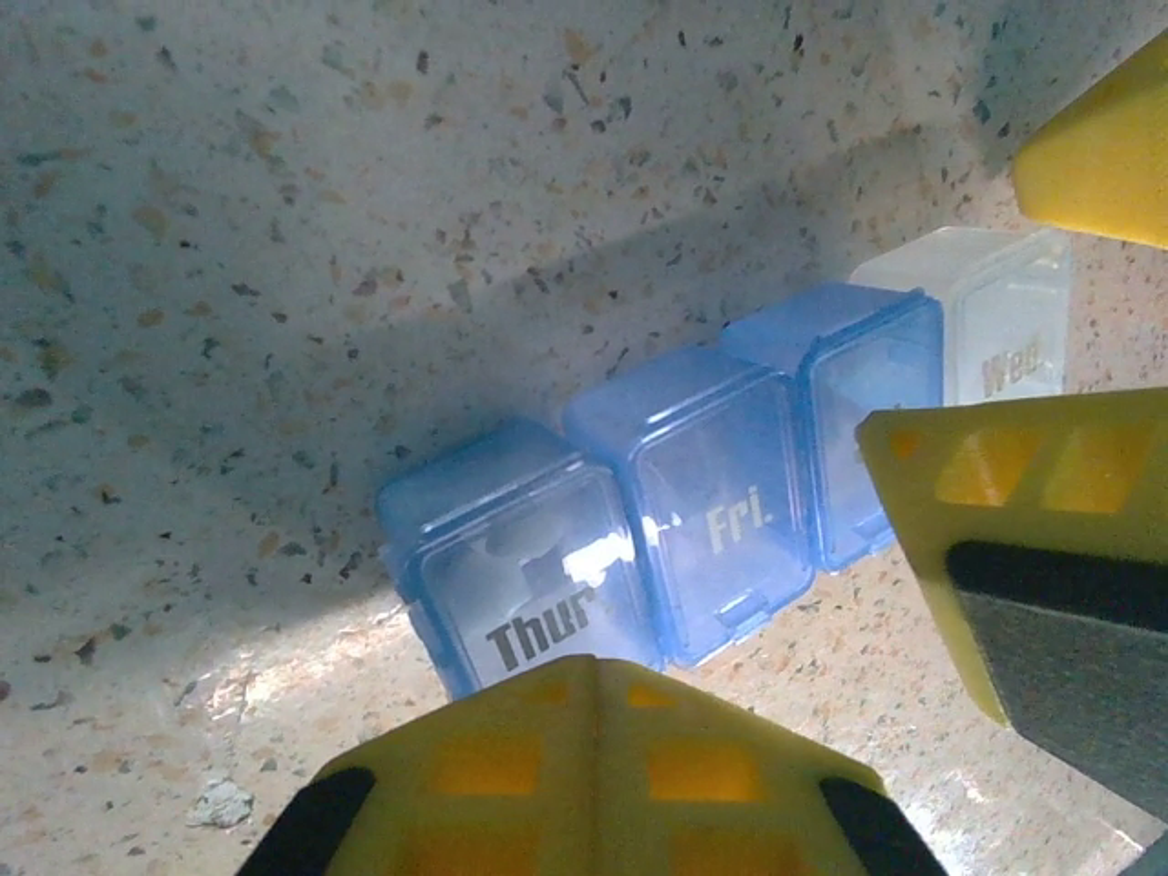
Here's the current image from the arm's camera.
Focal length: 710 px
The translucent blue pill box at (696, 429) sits 9 cm from the camera.
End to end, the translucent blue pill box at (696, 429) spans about 4 cm.
